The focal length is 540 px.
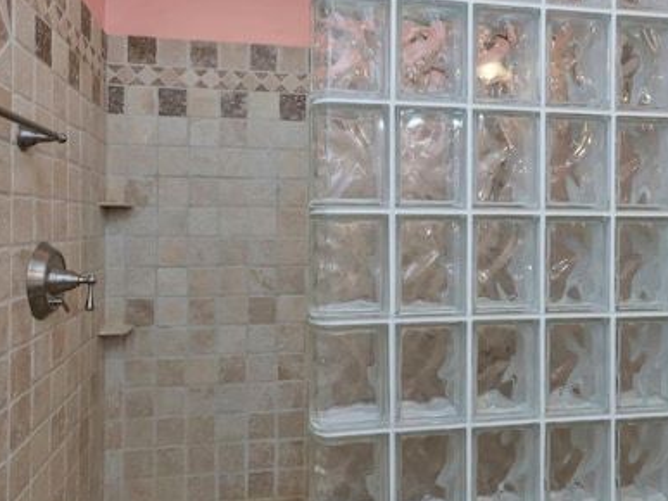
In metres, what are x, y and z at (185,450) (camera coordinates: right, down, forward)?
(-0.51, 0.68, 1.89)

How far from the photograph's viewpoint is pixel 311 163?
100 centimetres

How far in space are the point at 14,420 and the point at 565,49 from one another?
1.33m

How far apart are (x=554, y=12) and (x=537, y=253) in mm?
476

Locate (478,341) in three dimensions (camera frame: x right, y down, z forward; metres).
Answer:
(0.28, 0.18, 1.08)

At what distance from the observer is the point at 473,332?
1.06m

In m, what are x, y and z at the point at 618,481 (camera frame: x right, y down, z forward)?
(0.58, 0.47, 1.15)

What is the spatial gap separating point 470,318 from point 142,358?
4.06 ft

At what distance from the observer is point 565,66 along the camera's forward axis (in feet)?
3.56

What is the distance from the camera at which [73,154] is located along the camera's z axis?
1.42 metres

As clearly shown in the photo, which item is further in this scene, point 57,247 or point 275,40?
point 275,40

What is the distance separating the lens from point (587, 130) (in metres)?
1.09

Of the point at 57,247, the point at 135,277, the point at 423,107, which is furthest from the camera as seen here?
the point at 135,277

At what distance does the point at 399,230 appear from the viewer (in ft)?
3.34

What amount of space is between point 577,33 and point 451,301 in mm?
603

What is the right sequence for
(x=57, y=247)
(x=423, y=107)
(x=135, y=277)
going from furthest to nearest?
(x=135, y=277), (x=57, y=247), (x=423, y=107)

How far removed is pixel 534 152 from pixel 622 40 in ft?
1.02

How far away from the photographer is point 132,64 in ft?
5.87

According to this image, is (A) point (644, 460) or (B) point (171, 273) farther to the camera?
(B) point (171, 273)

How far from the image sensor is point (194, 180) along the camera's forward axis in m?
1.84

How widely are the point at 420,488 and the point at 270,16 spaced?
5.17 ft

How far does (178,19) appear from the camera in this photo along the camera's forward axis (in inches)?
71.8
